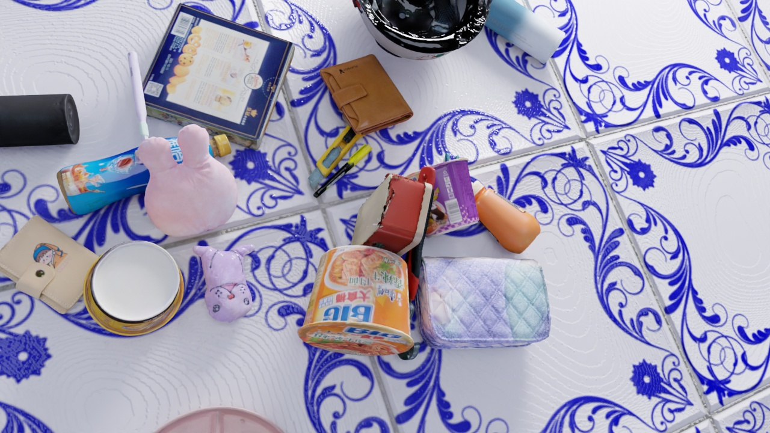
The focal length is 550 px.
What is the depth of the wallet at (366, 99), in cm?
87.9
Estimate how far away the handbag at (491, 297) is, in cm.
81.1
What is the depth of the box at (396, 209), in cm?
75.8
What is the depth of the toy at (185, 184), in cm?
72.8
